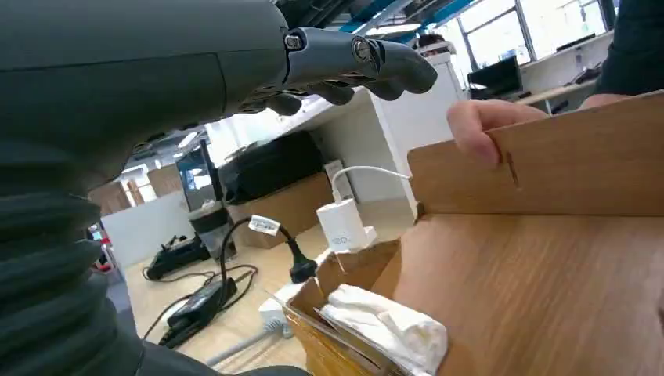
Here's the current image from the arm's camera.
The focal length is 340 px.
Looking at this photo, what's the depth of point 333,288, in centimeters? Close to 26.1 centimeters.
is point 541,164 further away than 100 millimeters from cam yes
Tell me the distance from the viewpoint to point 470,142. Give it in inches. 8.8 inches.
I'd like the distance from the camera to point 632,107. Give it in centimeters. 15.7 centimeters.
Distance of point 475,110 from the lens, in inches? Maybe 9.0 inches.
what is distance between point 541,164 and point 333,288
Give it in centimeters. 16.8 centimeters
